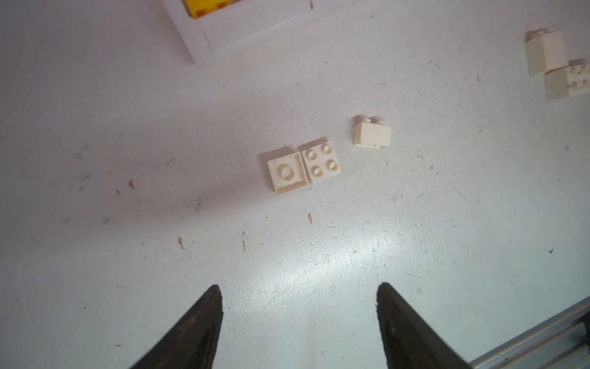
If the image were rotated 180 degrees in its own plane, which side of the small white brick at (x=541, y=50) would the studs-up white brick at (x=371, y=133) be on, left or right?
Right.

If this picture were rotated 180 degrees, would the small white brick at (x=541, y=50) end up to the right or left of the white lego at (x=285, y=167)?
Left.

